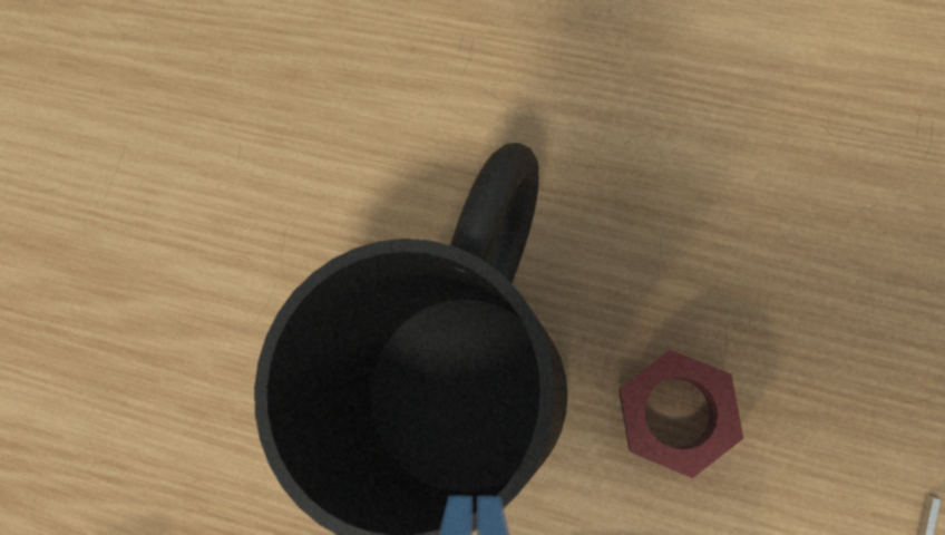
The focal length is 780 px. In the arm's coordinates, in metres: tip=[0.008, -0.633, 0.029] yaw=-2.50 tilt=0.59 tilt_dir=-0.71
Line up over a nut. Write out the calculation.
Nut: at (719, 417)
Going straight down, the gripper lands at: (523, 479)
Error right in the picture ~ 0.050 m
Error up in the picture ~ 0.011 m
Picture right, in the arm's axes = (cos(yaw), sin(yaw)) = (cos(-2.50), sin(-2.50)) = (-0.801, -0.598)
Picture up, in the arm's axes = (-sin(yaw), cos(yaw)) = (0.598, -0.801)
Move = error right * picture right + error up * picture up = 0.050 * (-0.801, -0.598) + 0.011 * (0.598, -0.801) = (-0.033, -0.039) m
New position = tip + move = (0.008, -0.633) + (-0.033, -0.039) = (-0.025, -0.672) m
Distance to move = sqrt((-0.033)**2 + (-0.039)**2) = 0.051 m
Lined up before the move (within 0.02 m)? 0.051 >= 0.02, so no
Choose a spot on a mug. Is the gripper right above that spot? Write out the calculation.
Mug: at (415, 371)
Going straight down, the gripper lands at: (523, 479)
Error right in the picture ~ -0.043 m
Error up in the picture ~ 0.025 m
Picture right, in the arm's axes = (cos(yaw), sin(yaw)) = (cos(-2.50), sin(-2.50)) = (-0.801, -0.598)
Picture up, in the arm's axes = (-sin(yaw), cos(yaw)) = (0.598, -0.801)
Move = error right * picture right + error up * picture up = -0.043 * (-0.801, -0.598) + 0.025 * (0.598, -0.801) = (0.049, 0.006) m
New position = tip + move = (0.008, -0.633) + (0.049, 0.006) = (0.057, -0.627) m
Distance to move = sqrt(0.049**2 + 0.006**2) = 0.049 m
Lined up (within 0.02 m)? 0.049 >= 0.02, so no
